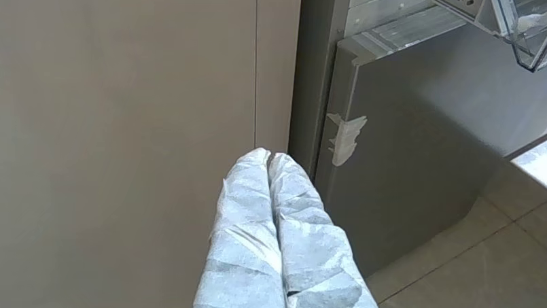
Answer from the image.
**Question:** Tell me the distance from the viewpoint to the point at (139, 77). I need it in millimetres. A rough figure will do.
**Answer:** 518 millimetres

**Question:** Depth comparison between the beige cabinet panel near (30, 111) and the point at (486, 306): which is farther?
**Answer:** the point at (486, 306)

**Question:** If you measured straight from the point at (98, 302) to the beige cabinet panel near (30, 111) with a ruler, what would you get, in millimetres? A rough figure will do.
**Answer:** 444 millimetres

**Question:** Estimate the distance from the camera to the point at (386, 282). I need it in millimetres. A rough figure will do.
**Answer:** 1223 millimetres

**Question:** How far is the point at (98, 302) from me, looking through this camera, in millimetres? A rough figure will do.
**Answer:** 769 millimetres

